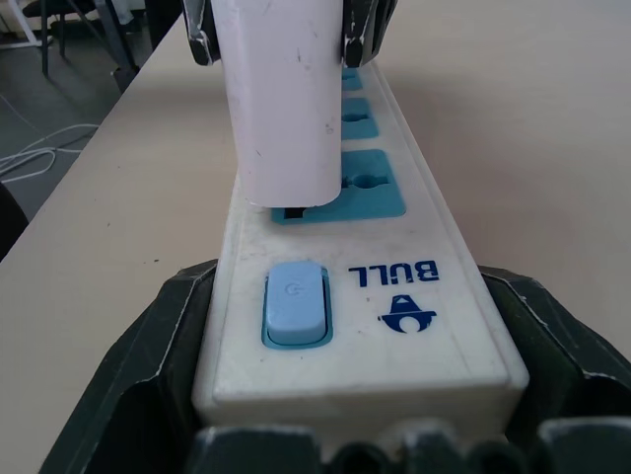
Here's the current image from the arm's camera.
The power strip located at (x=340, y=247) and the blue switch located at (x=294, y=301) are 1.9 centimetres apart.
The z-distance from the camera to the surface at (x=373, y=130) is 12.7 centimetres.
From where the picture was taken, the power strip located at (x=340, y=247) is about 8.6 centimetres away.
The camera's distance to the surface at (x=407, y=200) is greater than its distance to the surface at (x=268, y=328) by 2.7 centimetres.
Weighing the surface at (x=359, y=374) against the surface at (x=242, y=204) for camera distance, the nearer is the surface at (x=359, y=374).
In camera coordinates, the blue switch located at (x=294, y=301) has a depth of 7.2 centimetres.
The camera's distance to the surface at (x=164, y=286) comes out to 7.8 centimetres.
